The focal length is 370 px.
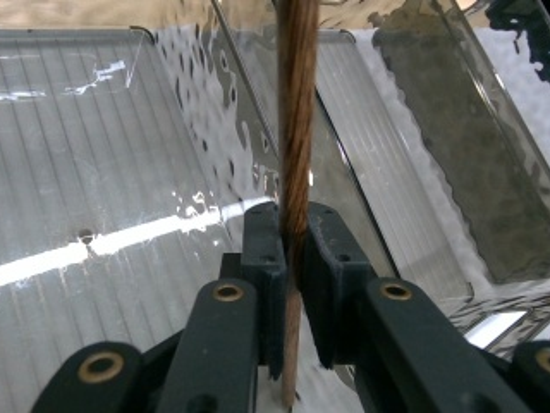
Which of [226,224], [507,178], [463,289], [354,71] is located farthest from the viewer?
[354,71]

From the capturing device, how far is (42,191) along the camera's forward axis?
0.597 feet

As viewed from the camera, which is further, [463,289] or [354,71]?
[354,71]

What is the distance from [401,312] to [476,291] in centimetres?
28.9

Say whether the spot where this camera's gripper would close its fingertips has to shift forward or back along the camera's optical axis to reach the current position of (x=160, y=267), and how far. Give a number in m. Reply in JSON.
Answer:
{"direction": "forward", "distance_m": 0.083}

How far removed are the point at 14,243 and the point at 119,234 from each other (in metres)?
0.05

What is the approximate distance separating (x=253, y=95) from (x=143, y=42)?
115mm

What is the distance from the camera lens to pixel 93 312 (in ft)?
0.57

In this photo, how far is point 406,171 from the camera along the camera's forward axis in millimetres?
319

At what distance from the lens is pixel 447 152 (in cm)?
31.2

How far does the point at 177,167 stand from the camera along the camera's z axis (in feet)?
0.72

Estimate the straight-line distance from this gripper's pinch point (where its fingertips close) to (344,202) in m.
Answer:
0.08

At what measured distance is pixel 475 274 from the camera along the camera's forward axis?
12.49 inches

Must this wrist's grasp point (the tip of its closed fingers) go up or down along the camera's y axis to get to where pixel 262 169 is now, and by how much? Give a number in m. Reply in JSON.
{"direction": "up", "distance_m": 0.025}

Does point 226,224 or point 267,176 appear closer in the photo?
point 267,176

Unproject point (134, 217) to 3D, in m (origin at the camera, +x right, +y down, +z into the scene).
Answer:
(-0.076, 0.006, 0.199)

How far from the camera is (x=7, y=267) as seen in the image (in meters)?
0.17

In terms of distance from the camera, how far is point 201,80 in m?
0.20

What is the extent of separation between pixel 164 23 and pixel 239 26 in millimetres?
47

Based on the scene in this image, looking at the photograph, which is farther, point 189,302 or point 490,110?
point 490,110

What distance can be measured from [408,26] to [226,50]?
21.3cm

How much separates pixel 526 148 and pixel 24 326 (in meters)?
0.33

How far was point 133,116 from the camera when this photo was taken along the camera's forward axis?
21.8 cm

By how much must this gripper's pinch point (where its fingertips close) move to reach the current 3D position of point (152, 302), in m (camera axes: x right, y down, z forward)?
(-0.068, 0.042, 0.075)

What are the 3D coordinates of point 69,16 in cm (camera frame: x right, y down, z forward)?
(-12.1, -11.2, 21.3)

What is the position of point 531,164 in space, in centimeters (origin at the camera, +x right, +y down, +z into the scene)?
(18.7, -3.1, 27.9)

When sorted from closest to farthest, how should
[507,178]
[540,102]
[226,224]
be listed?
[226,224], [507,178], [540,102]
